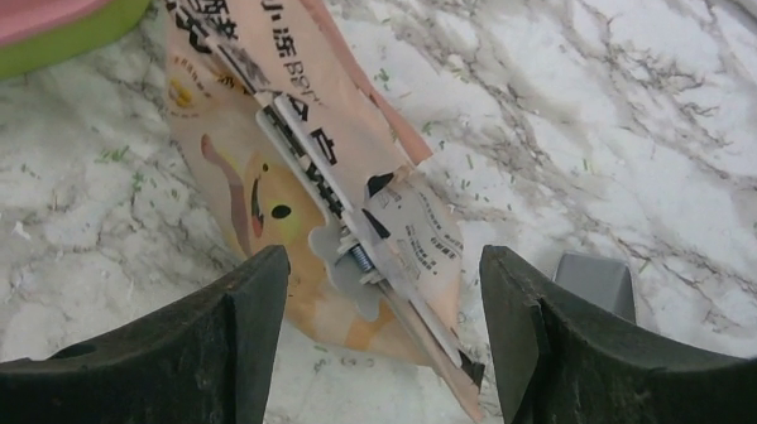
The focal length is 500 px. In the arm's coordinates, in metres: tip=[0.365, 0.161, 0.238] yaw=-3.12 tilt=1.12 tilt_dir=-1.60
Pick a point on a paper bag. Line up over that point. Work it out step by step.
Paper bag: at (257, 48)
Where the gripper would land: (374, 270)
Gap right in the picture ≈ -0.057 m
Gap up in the picture ≈ 0.108 m
Picture right, in the arm's axes = (cos(yaw), sin(yaw)) = (cos(-3.12), sin(-3.12)) = (-1.000, -0.022)
Picture up, in the arm's axes = (-sin(yaw), cos(yaw)) = (0.022, -1.000)
Move = gap right × picture right + gap up × picture up = -0.057 × (-1.000, -0.022) + 0.108 × (0.022, -1.000) = (0.059, -0.107) m
New position = tip + move = (0.365, 0.161) + (0.059, -0.107) = (0.424, 0.054) m
Distance to move = √(0.059² + (-0.107)²) = 0.122 m
Lined up before the move (within 0.02 m)? 0.122 ≥ 0.02, so no
